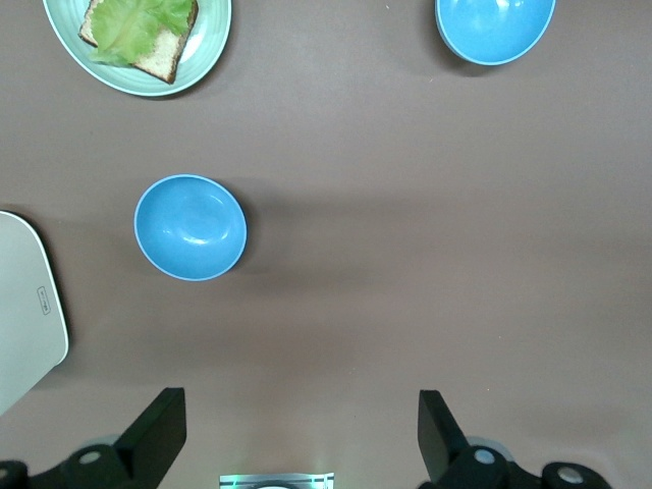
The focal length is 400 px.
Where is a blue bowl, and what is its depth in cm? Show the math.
Location: (188, 219)
Opposite edges: (134, 227), (246, 227)
Size in the image = 246 − 134 = 112 px
True size ≈ 13.3 cm
Depth = focal length × true size ÷ size in the image = 400 × 13.3 ÷ 112 = 47.5 cm
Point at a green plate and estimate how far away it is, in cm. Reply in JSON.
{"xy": [207, 41], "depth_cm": 46.4}
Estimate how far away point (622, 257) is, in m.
0.598
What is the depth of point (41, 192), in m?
0.510
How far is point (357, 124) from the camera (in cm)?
51.2
